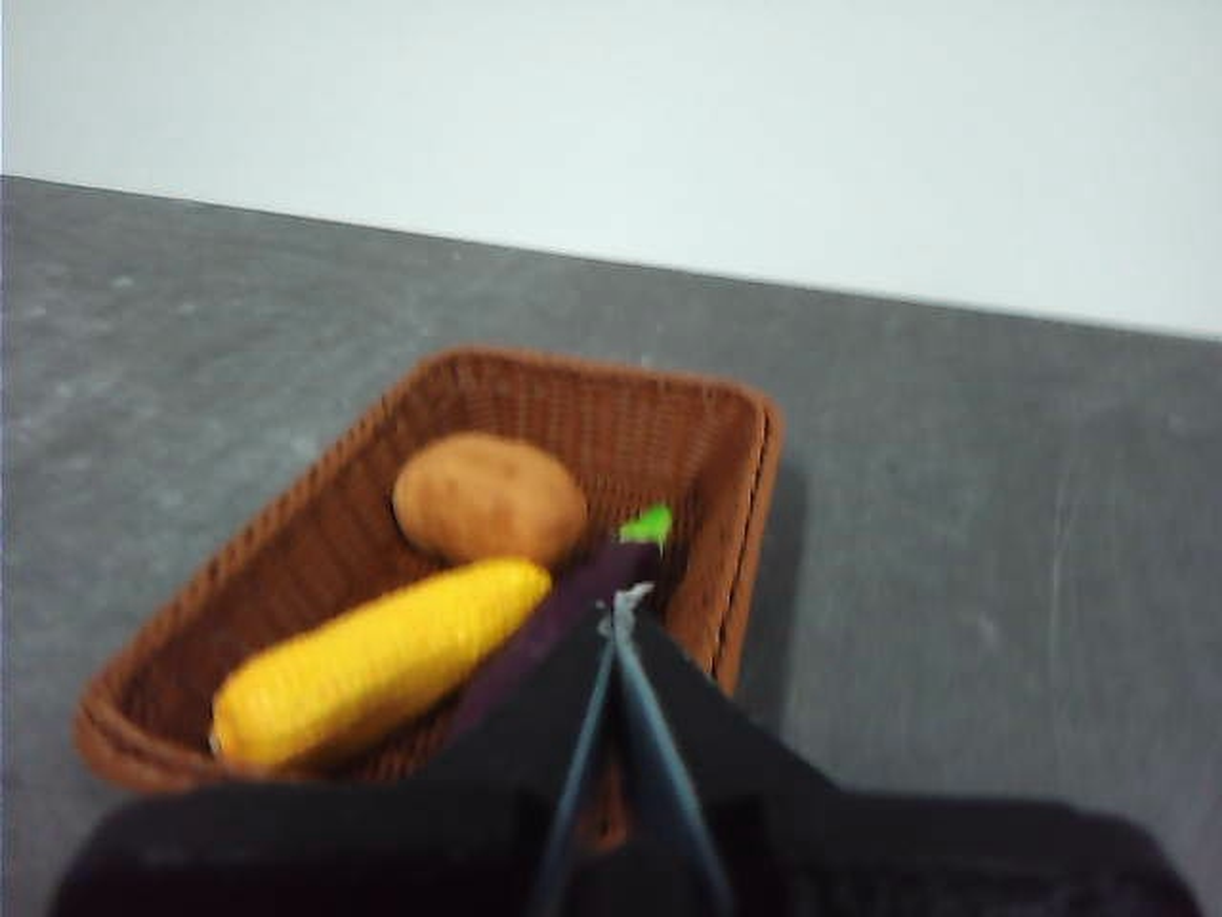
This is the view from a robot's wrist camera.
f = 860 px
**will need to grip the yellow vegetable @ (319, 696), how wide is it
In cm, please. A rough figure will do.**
Approximately 4 cm.

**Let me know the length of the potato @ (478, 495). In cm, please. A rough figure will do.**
Approximately 8 cm.

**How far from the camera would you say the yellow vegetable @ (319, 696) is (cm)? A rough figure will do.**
Approximately 28 cm.

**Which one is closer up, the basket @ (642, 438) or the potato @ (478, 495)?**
The potato.

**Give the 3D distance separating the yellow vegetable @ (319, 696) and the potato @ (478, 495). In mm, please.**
Approximately 105 mm.

